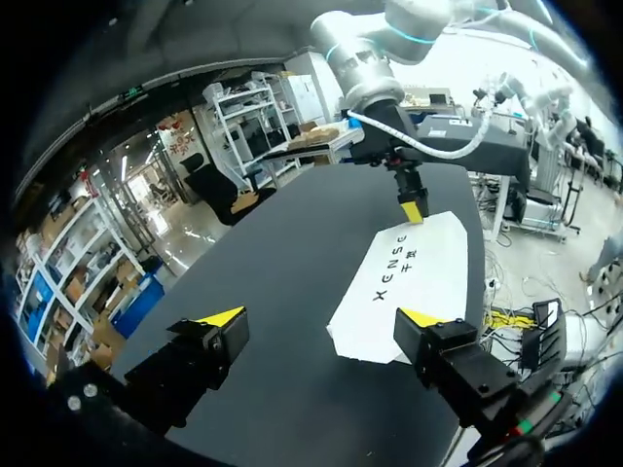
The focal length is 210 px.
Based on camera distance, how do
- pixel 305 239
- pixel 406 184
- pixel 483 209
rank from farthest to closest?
pixel 483 209 → pixel 305 239 → pixel 406 184

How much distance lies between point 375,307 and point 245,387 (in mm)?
223

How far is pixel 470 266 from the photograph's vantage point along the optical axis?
0.284m

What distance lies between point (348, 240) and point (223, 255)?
0.355m

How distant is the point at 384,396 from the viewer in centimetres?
18.5

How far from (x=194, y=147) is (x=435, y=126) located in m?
3.082

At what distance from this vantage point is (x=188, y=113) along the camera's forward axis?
85.11 inches

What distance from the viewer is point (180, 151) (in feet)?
7.505

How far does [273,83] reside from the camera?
282.8cm

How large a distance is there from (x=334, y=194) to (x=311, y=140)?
3.434 feet

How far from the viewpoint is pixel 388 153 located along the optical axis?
0.812 ft

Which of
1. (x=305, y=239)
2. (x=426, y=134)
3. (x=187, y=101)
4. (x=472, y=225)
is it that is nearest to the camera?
(x=472, y=225)

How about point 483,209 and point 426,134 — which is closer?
point 426,134

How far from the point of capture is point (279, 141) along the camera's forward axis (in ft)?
10.500

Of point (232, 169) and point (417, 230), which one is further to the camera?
point (232, 169)

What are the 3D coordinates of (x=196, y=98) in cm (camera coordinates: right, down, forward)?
(-193.7, -221.5, 218.0)

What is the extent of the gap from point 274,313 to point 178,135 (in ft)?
10.432

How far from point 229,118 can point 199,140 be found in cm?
59.8

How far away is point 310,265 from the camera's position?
1.346ft

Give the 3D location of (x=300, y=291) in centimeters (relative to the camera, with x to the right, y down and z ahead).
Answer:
(-3.6, 9.2, 36.3)

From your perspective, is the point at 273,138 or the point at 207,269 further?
the point at 273,138

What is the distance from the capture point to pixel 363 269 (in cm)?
29.2

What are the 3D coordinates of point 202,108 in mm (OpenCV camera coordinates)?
(-1835, -2067, 2321)
